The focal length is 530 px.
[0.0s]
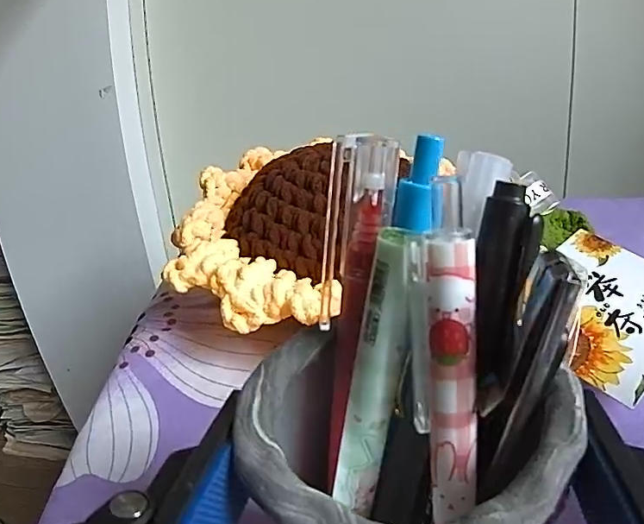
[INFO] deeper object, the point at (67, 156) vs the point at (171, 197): the point at (171, 197)
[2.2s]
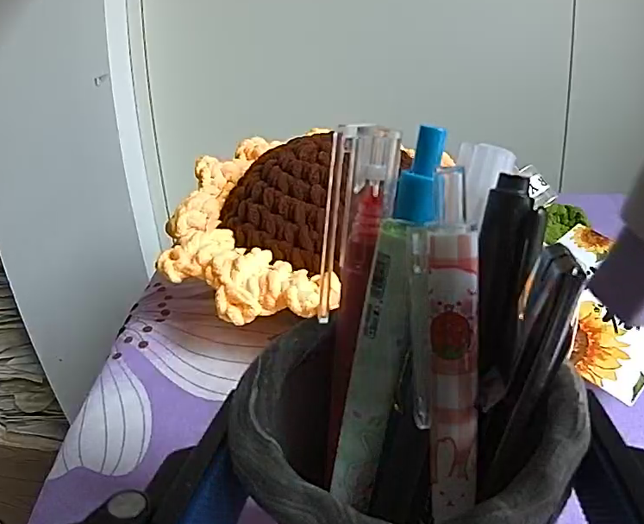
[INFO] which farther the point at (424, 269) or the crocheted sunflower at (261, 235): the crocheted sunflower at (261, 235)
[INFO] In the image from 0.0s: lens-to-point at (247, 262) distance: 0.28 m
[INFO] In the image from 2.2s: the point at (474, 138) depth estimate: 0.63 m
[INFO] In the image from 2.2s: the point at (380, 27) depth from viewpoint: 0.57 m
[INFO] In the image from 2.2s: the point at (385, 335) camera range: 0.10 m
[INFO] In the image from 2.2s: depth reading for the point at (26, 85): 0.54 m
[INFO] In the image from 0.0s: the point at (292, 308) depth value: 0.25 m
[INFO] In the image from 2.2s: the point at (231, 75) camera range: 0.60 m
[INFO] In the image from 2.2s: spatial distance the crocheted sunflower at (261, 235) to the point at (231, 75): 0.39 m
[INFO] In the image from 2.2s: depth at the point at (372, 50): 0.59 m
